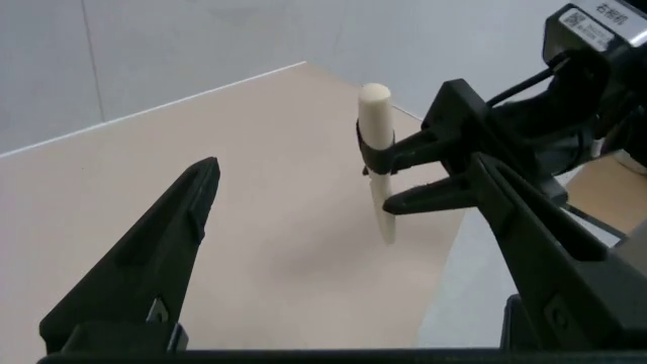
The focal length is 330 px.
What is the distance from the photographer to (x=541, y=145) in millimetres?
226

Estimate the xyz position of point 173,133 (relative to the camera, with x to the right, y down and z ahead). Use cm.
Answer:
(-26.7, -9.5, 59.7)

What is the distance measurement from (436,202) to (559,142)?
98 mm

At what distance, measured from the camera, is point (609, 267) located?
0.077 m

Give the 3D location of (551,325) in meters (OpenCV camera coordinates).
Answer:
(0.059, 0.035, 0.083)

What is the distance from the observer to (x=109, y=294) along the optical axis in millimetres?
70

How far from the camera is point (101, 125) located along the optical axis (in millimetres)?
561

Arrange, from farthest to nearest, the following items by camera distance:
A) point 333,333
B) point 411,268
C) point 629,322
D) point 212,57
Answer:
1. point 212,57
2. point 411,268
3. point 333,333
4. point 629,322

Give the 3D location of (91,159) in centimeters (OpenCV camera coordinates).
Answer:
(-34.8, -4.2, 49.8)

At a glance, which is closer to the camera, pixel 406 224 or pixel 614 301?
pixel 614 301

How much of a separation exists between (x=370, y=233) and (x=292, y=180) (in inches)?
6.48

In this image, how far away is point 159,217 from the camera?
9.4cm

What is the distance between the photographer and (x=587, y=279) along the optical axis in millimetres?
73

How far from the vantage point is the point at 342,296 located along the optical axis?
0.429 m

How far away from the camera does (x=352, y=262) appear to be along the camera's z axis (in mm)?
477

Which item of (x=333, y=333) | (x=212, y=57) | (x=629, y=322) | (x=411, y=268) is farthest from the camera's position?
(x=212, y=57)

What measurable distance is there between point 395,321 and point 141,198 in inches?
15.22

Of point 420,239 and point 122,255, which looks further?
point 420,239

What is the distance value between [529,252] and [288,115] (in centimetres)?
70.5

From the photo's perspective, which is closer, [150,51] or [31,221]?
[31,221]

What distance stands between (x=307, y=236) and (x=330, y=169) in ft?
0.609

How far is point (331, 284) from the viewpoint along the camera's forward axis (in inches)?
17.27

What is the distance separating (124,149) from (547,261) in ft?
1.943
